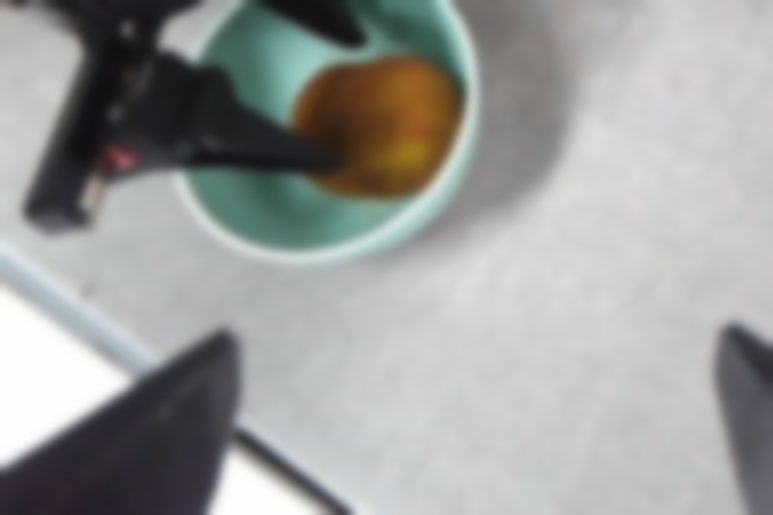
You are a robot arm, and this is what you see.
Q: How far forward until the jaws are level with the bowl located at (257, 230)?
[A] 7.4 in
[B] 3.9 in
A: A
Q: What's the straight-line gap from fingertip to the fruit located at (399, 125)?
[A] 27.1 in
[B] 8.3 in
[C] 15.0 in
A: B
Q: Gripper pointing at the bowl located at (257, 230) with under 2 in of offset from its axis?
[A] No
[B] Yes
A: A
